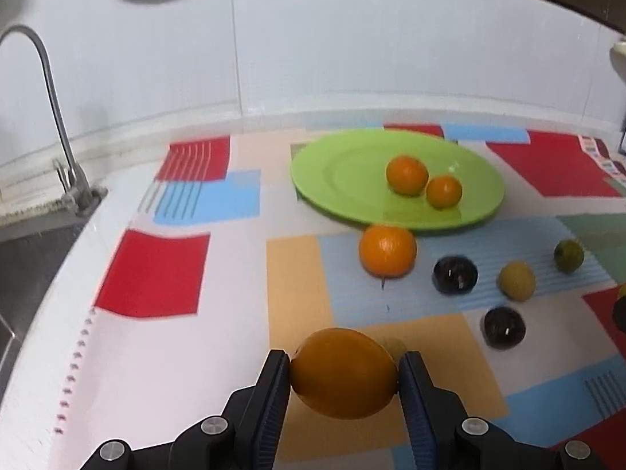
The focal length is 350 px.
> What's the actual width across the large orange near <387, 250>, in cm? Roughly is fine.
4
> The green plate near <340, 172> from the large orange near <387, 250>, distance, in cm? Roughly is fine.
16
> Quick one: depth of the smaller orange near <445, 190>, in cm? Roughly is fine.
29
